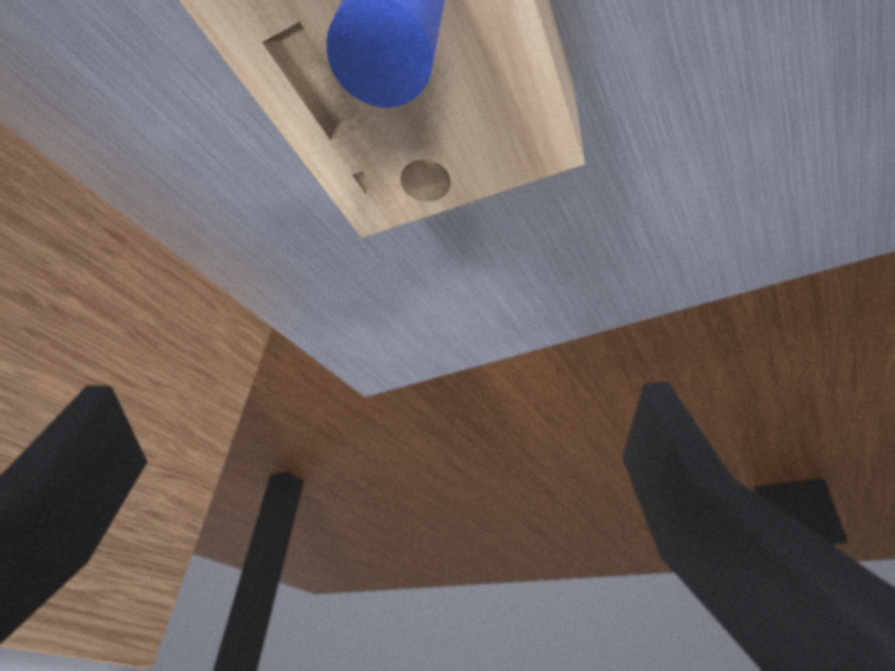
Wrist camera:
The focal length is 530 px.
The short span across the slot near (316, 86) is 20 mm.
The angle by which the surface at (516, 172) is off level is 0°.
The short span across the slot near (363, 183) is 6 mm.
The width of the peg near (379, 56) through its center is 33 mm.
